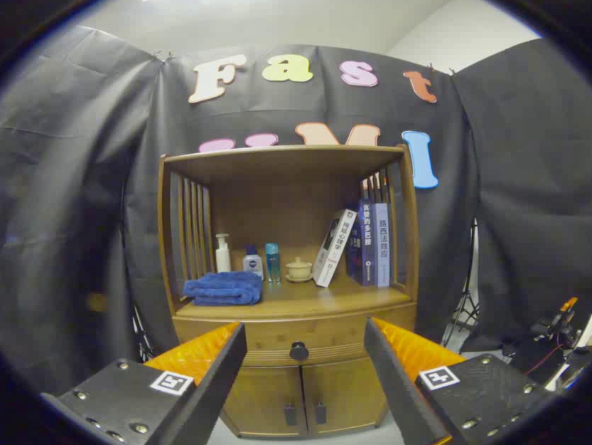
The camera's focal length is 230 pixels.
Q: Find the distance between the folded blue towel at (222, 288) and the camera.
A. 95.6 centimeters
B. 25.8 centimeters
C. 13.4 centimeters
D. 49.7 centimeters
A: D.
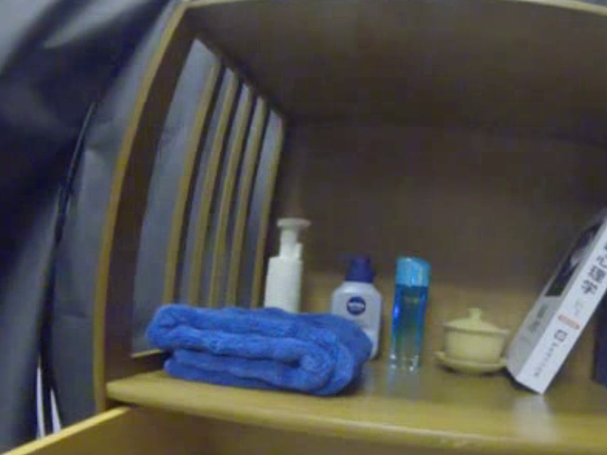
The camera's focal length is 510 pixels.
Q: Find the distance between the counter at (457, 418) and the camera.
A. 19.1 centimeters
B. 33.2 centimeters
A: B.
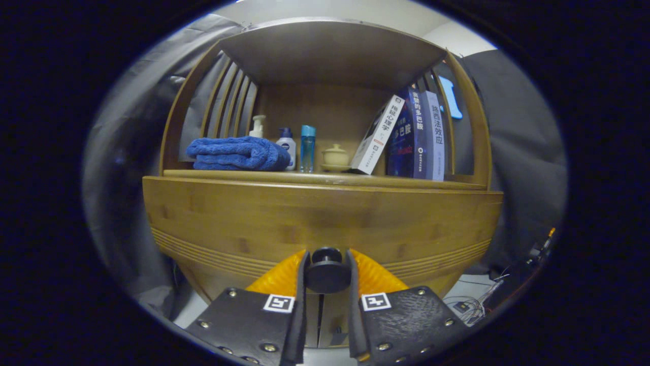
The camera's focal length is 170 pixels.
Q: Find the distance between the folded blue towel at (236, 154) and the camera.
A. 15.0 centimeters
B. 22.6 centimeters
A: B.
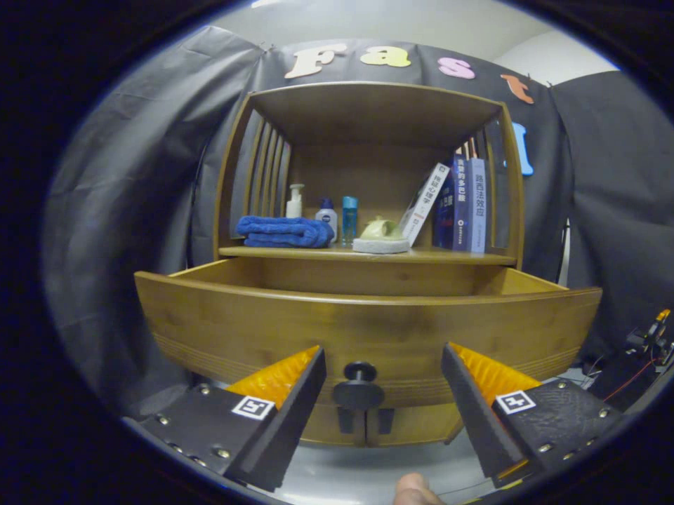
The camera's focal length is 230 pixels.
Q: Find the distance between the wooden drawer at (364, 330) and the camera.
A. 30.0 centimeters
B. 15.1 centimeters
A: B.
